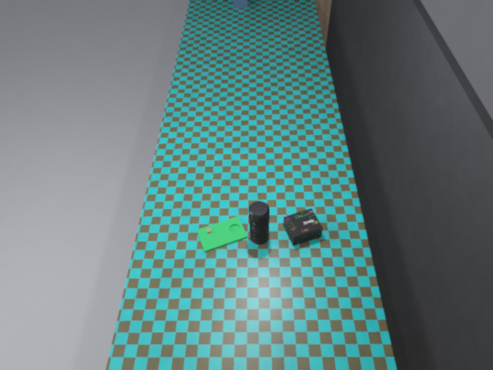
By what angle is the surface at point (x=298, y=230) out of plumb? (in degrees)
90
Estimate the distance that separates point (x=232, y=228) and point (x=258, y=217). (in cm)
15.9
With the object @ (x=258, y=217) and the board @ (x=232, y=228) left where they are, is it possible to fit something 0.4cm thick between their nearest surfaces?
yes
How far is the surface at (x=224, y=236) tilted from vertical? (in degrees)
90
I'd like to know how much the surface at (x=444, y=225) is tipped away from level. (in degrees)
90
